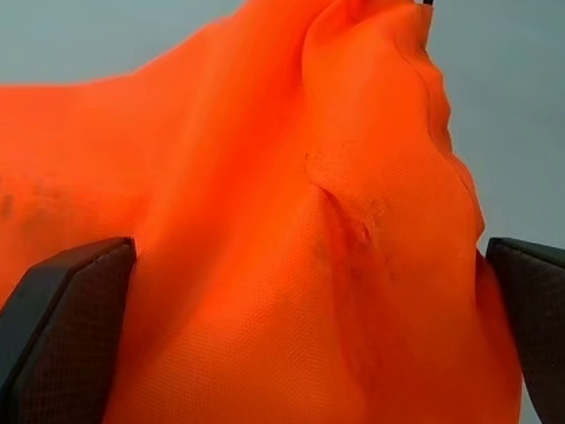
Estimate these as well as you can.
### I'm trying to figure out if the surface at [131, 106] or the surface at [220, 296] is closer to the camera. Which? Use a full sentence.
From the camera's viewpoint, the closer of the surface at [131, 106] and the surface at [220, 296] is the surface at [220, 296].

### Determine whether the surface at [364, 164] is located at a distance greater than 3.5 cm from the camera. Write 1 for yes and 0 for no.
1

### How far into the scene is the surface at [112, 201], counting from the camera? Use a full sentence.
The estimated depth of the surface at [112, 201] from the camera is 10.5 cm.

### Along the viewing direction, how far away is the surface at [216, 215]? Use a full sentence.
The photo places the surface at [216, 215] at a depth of 9.9 cm.

